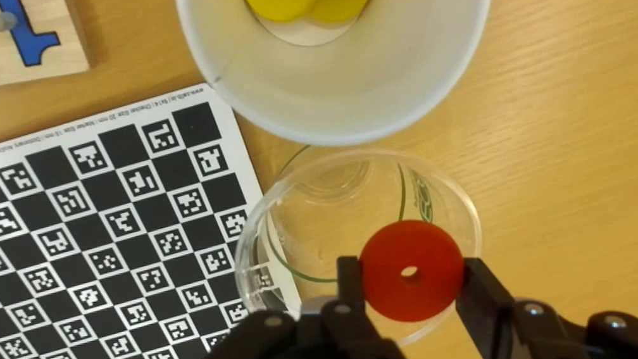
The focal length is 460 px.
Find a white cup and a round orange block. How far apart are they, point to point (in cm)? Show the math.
White cup: at (337, 91), depth ~ 18.0 cm
Round orange block: at (413, 299), depth ~ 16.6 cm
Offset in the image plane ~ 8.3 cm
Depth offset = 18.0 - 16.6 = 1.4 cm
Straight-line distance = sqrt(offset in the image plane**2 + depth offset**2) = sqrt(8.3**2 + 1.4**2) = 8.4 cm
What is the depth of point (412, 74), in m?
0.161
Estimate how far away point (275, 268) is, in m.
0.286
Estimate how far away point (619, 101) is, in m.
0.273
